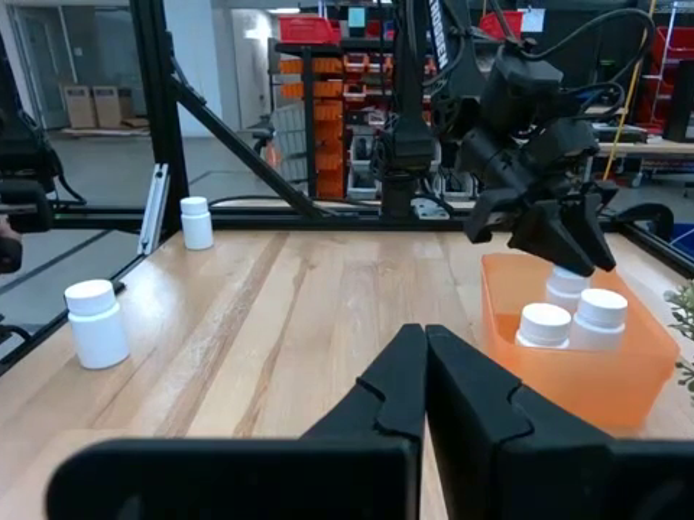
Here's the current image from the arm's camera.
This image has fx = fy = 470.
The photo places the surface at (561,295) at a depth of 1.3 feet.
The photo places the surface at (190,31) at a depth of 13.0 feet.
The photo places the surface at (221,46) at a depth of 13.2 feet.
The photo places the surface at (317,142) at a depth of 8.5 feet.
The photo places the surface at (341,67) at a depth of 8.0 feet.
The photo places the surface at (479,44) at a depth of 1.7 feet.
